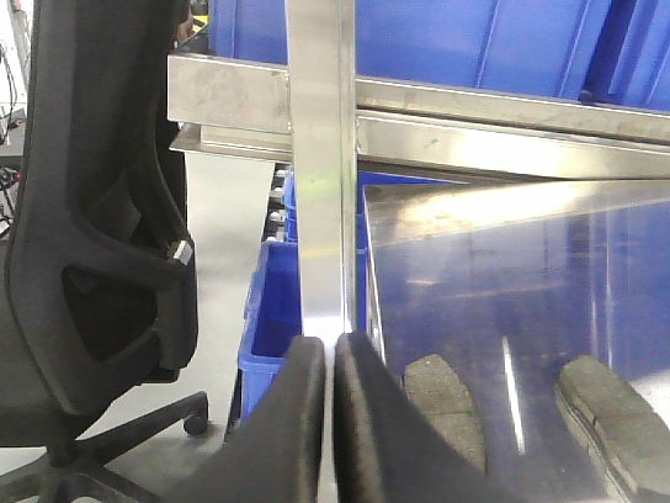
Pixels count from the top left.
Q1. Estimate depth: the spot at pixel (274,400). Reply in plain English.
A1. 9.2 centimetres or so.

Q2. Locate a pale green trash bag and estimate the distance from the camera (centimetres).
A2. I can't answer that: there isn't a pale green trash bag in the photo.

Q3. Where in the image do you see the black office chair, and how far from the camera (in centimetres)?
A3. (85,199), 75.0 centimetres

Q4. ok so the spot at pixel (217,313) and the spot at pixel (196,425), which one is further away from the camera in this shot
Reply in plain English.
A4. I'd go with the spot at pixel (217,313).

